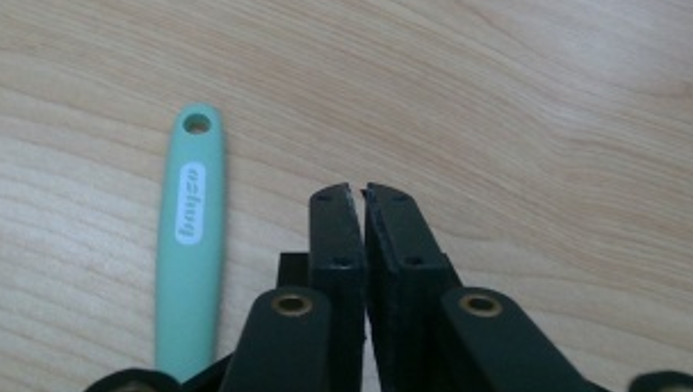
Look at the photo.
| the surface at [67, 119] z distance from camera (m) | 0.145 |
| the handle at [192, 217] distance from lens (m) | 0.130 |
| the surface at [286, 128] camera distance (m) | 0.157 |
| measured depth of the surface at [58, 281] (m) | 0.124 |
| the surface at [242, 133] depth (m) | 0.154 |
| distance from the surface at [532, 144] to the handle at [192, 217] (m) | 0.114 |
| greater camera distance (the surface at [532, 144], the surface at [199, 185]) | surface at [532, 144] |
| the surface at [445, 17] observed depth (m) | 0.192 |
